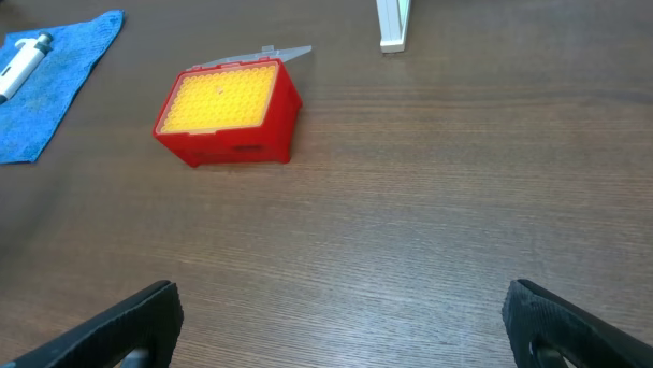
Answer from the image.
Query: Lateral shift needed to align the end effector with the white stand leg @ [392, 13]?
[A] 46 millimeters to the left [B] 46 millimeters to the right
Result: B
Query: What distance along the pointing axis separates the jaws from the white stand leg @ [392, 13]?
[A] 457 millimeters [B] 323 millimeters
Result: B
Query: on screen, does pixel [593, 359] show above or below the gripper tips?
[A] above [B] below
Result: B
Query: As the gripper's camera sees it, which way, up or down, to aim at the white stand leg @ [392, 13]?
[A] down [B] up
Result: B
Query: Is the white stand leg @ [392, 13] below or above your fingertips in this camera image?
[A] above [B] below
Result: A
